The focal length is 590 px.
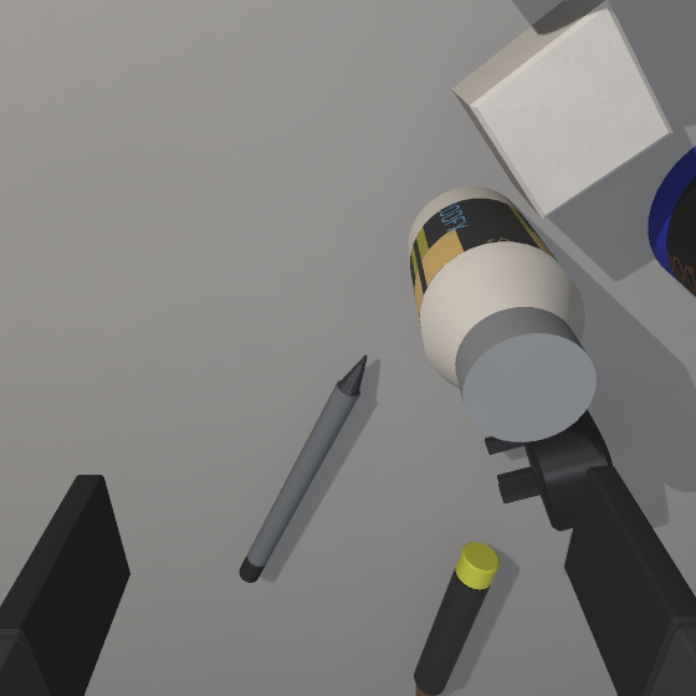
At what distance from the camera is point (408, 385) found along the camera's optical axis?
248 millimetres

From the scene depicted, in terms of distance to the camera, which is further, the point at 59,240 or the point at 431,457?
the point at 431,457

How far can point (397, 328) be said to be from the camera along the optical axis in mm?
234

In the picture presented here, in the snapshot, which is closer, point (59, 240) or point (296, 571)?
point (59, 240)

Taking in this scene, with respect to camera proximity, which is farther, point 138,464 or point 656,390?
point 138,464

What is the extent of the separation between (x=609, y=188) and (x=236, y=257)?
0.136 m

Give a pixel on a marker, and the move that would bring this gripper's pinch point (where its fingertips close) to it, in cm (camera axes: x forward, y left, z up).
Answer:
(455, 617), offset (19.1, -5.4, -10.5)

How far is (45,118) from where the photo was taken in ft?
0.648

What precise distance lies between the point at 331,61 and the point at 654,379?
0.178m

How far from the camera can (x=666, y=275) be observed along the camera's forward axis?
220 mm

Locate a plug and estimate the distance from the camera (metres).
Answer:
(554,469), 0.217 metres

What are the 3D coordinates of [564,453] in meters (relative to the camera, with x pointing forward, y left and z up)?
(0.218, -0.081, -0.039)

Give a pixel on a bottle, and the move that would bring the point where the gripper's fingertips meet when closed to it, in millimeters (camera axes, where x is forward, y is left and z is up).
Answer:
[500, 316], offset (32, -36, 39)

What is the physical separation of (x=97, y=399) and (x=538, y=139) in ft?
0.668

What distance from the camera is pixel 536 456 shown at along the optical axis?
221 mm

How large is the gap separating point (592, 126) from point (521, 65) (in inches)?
1.00

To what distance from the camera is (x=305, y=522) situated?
0.290 m

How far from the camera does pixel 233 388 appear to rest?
0.251 m

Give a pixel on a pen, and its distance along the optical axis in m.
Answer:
(303, 471), 0.259 m

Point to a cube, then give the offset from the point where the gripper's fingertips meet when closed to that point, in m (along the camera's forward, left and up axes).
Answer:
(564,105), offset (0.050, -0.057, 0.095)

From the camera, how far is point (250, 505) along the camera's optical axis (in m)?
0.285

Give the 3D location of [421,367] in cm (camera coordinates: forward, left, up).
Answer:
(24.3, -3.1, -0.8)
